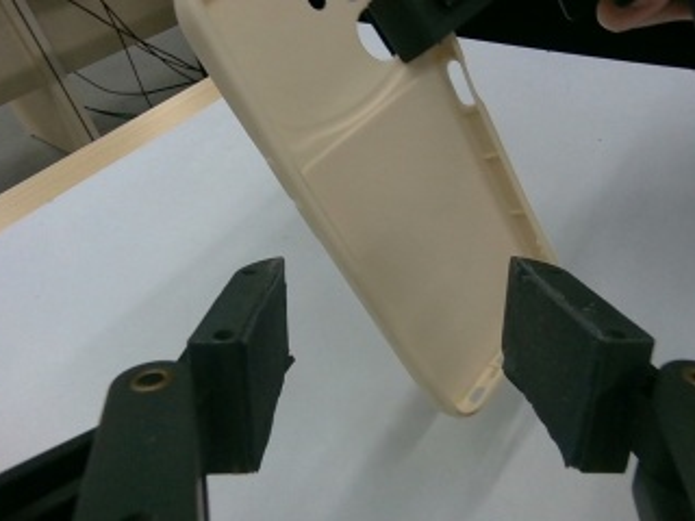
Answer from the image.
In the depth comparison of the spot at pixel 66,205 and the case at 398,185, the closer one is the case at 398,185.
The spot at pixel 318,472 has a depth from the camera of 20 cm.
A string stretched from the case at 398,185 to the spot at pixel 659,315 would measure 17 cm.
